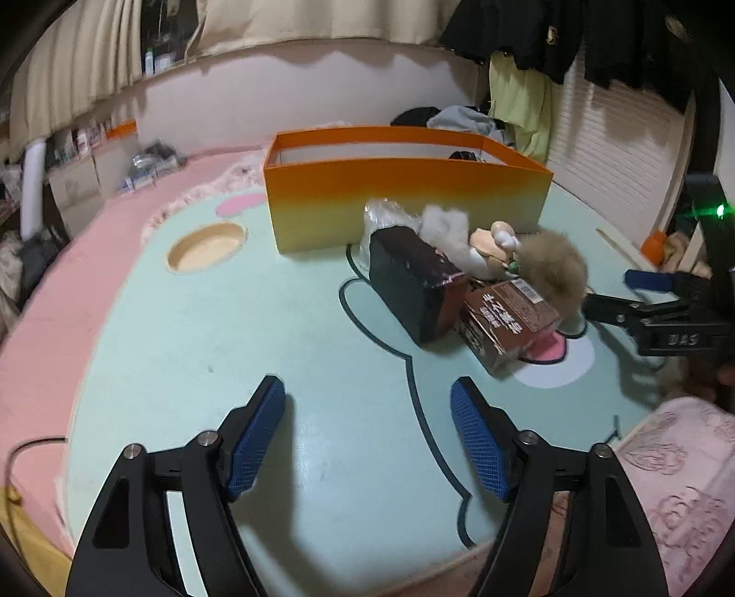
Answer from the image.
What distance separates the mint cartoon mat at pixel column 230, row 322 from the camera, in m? About 0.155 meters
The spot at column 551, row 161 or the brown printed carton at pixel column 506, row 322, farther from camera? The spot at column 551, row 161
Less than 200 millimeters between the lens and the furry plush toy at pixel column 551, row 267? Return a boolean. True
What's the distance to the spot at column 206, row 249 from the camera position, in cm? About 22.4 centimeters
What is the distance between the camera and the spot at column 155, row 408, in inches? About 4.3 inches
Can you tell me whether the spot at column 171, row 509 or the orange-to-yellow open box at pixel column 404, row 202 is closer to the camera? The spot at column 171, row 509
